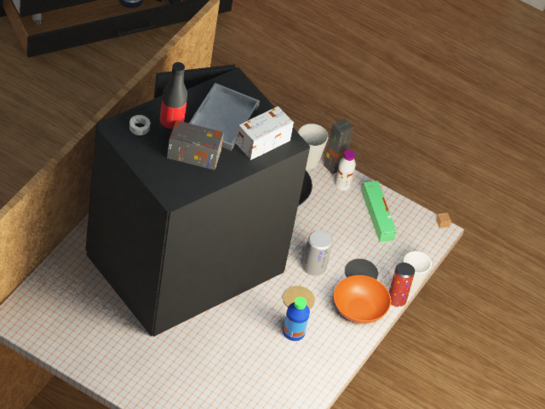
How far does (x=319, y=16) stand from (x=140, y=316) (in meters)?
2.08

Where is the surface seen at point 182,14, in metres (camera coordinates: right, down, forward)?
(-0.306, -0.645, 6.956)

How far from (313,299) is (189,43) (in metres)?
0.79

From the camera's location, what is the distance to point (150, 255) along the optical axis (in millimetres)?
5123

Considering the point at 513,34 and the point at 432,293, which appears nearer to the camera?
the point at 432,293

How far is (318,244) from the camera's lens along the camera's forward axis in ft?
17.83

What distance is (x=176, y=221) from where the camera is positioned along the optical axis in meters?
4.99

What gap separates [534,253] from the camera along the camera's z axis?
6.53 metres

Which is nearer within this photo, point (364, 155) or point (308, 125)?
point (308, 125)

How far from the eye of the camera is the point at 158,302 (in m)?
5.21

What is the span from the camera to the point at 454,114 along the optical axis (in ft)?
22.59

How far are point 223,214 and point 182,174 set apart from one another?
6.27 inches

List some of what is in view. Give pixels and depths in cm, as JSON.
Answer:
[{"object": "box", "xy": [379, 211], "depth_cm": 564.2}, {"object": "cup", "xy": [420, 267], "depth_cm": 554.3}]

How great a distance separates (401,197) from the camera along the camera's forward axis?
5.74 meters

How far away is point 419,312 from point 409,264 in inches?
36.56

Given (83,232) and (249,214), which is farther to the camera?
(83,232)

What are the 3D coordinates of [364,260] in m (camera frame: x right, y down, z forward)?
(0.249, 0.152, 5.571)

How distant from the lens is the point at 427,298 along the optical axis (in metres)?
6.36
